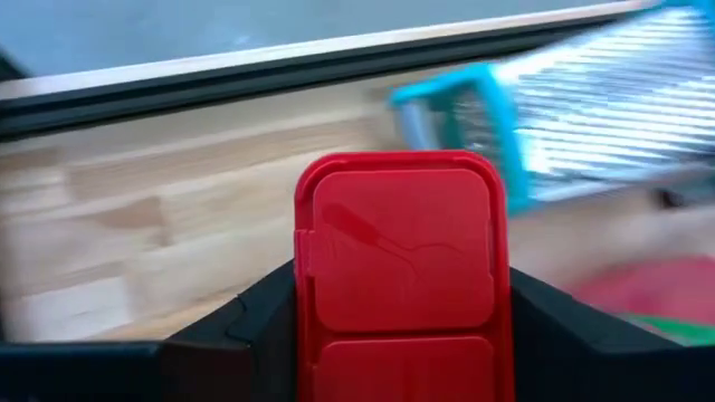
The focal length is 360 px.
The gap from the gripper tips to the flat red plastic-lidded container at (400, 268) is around 0.036 m.
